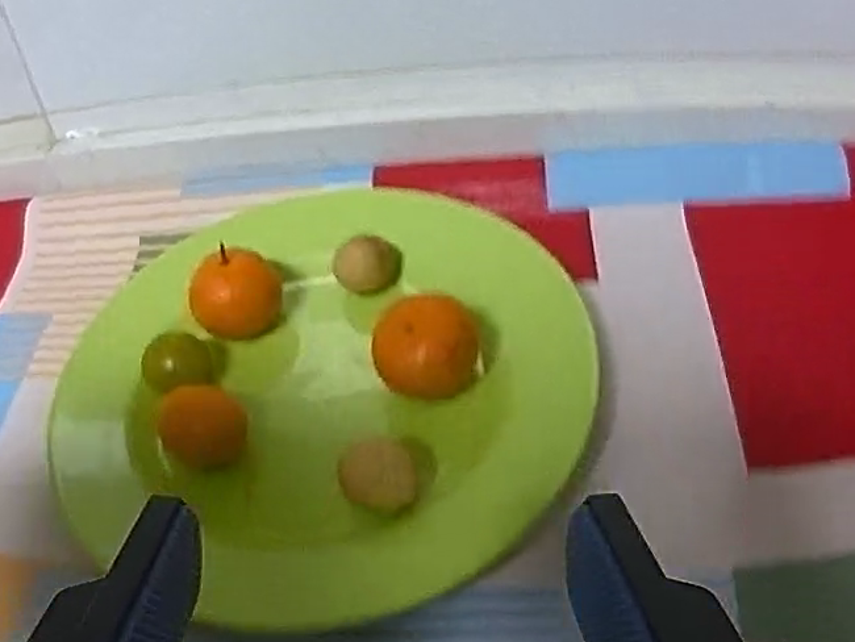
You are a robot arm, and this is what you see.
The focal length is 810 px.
From the camera, how far is the plate near (293, 561) (centimeters)? Roughly is fine. Return JSON.
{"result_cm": 26}
The orange near (425, 341): how wide (centimeters)? Roughly is fine. Return JSON.
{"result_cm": 4}
What distance is the orange near (425, 341) from the camera at (centimeters)? Roughly is fine. Return JSON.
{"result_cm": 29}
I'm about to grab the plate near (293, 561). How wide is it (centimeters)? Roughly is fine. Return JSON.
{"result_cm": 21}
